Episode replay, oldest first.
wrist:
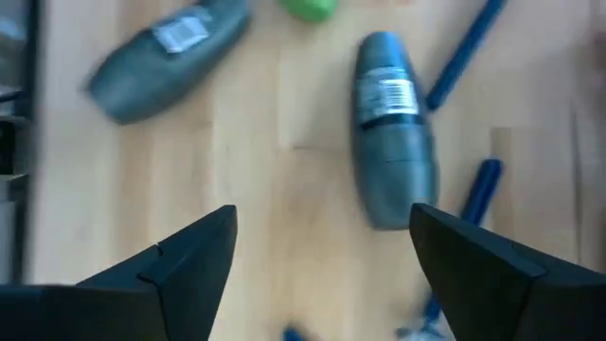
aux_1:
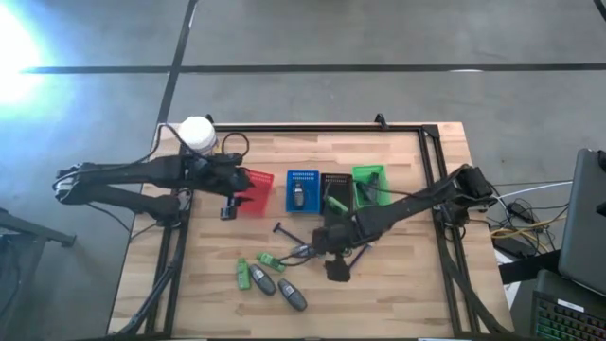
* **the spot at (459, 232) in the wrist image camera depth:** 86 mm.
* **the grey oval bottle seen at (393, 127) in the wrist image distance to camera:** 154 mm.
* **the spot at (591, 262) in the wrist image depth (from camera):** 170 mm.
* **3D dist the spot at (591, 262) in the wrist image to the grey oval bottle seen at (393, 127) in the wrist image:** 137 mm.
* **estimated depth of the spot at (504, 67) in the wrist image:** 182 mm.
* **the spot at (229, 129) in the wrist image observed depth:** 207 mm.
